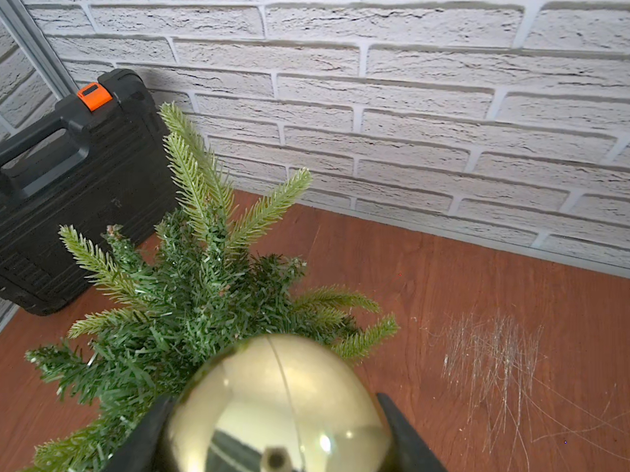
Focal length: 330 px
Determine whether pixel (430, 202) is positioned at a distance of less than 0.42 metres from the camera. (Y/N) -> N.
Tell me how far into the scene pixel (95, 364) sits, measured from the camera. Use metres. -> 0.18 metres.
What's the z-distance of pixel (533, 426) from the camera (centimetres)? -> 46 centimetres.
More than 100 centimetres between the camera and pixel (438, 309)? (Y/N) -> N.
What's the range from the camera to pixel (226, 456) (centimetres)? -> 6 centimetres.
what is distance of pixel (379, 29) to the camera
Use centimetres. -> 40 centimetres.
